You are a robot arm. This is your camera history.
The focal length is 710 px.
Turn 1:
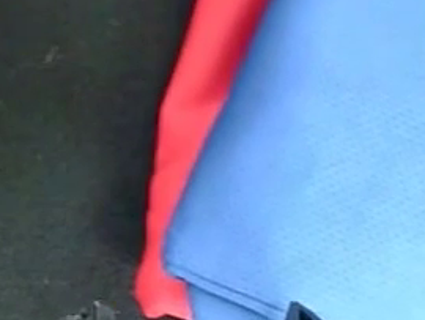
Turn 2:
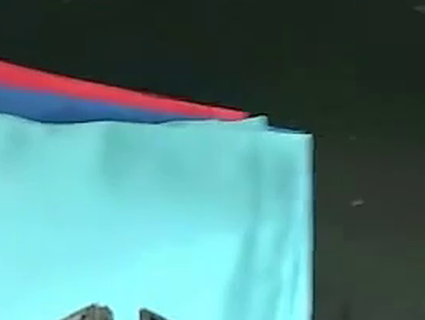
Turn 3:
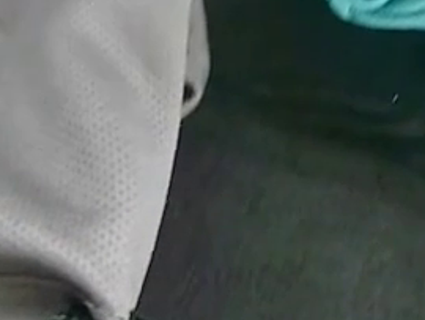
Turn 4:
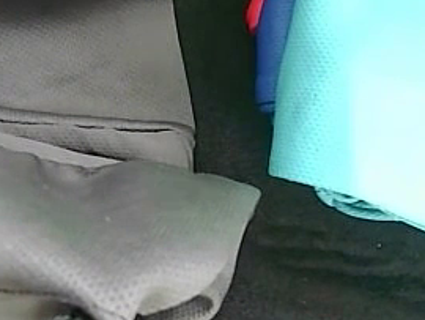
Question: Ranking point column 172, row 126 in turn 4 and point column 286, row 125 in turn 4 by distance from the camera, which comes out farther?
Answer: point column 172, row 126 in turn 4

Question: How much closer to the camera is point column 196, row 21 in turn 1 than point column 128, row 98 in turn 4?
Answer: 5.8 centimetres

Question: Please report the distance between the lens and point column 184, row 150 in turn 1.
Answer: 17.6 centimetres

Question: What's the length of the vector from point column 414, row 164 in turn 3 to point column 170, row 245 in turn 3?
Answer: 7.7 centimetres

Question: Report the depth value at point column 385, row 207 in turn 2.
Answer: 38.7 centimetres

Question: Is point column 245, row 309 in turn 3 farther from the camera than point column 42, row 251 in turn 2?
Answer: no

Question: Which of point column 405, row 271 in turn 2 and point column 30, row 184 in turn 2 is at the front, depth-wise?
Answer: point column 30, row 184 in turn 2

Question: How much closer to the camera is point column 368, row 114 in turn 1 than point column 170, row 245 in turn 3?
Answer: 4.6 centimetres

